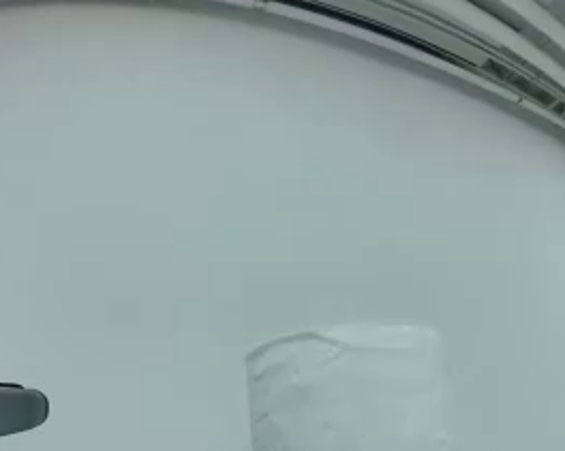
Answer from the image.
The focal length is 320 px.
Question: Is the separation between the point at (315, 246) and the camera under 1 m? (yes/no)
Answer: Yes

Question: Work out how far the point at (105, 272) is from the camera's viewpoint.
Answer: 72.4 cm

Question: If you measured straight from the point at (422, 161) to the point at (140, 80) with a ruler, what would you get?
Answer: 96.0 cm

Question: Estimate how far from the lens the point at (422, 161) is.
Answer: 110.4 cm

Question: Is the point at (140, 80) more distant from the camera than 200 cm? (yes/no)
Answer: No

